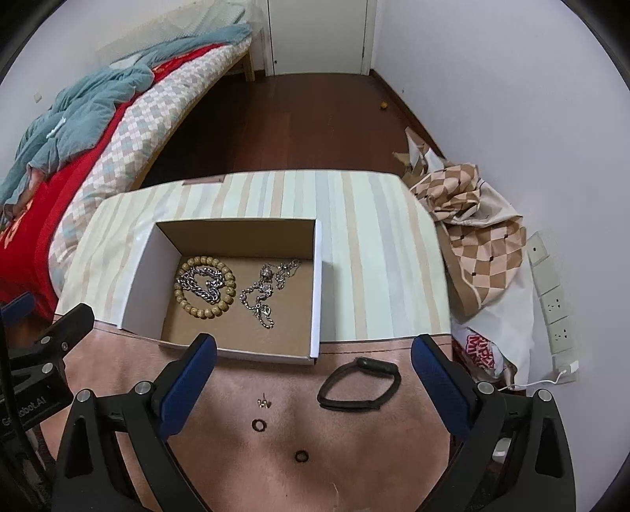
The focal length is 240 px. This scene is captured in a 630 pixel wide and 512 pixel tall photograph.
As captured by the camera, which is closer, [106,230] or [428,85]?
[106,230]

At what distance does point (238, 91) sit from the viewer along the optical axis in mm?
1453

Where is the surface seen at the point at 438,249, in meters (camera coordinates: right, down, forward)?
(0.158, -0.023, 0.279)

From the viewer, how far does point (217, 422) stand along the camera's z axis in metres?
0.187

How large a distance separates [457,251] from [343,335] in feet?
1.600

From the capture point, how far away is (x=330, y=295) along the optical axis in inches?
9.84

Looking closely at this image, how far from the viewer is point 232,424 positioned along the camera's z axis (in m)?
0.187

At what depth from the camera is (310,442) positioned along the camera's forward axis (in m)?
0.181

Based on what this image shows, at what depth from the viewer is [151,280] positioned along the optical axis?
0.685 feet

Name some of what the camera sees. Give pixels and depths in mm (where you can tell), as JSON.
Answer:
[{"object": "wooden bead bracelet", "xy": [184, 303]}, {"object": "black wristband", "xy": [358, 384], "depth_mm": 208}, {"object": "open cardboard box", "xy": [317, 275], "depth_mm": 182}, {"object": "small gold earring", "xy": [264, 401], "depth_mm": 199}, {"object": "chunky silver chain", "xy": [202, 285]}, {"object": "thin silver necklace", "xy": [264, 294]}]

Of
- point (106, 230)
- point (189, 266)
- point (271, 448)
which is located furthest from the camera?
point (106, 230)

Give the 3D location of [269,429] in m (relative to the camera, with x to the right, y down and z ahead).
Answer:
(-0.041, 0.150, 0.187)

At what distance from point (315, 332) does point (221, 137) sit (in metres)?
1.318

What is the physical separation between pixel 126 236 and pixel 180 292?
161mm

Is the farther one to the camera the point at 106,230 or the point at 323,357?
the point at 106,230

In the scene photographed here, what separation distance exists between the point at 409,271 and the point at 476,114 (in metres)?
0.859

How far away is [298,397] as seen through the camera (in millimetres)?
202

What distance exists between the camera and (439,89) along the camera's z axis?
80.8 cm
